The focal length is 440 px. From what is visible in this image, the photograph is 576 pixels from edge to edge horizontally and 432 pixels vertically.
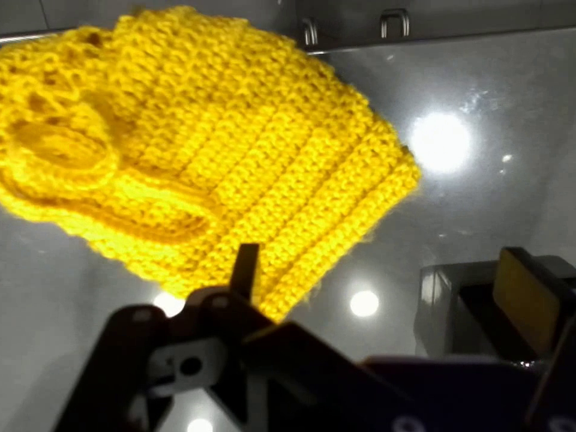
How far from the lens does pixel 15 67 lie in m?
0.215

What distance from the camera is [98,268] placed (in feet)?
0.987

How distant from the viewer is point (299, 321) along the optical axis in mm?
321

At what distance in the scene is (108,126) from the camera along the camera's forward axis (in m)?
0.217

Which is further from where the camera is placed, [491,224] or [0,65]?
[491,224]

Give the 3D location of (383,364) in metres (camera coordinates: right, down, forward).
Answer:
(0.021, 0.033, 0.098)

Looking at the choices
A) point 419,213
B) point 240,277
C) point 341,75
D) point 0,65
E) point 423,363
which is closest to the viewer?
point 423,363

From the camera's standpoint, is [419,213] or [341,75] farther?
[419,213]

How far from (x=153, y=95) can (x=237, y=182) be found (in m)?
0.065

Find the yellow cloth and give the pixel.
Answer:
(227, 120)

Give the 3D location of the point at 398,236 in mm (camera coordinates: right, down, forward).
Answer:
(75, 14, 295)

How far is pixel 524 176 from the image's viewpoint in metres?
0.279

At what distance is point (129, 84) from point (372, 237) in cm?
17.4

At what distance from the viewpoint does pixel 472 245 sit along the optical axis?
29.9 centimetres

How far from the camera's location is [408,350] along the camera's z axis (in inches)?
13.16

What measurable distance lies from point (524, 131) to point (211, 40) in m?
0.193

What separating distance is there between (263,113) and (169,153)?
5.4 centimetres

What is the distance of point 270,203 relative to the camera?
0.857 feet
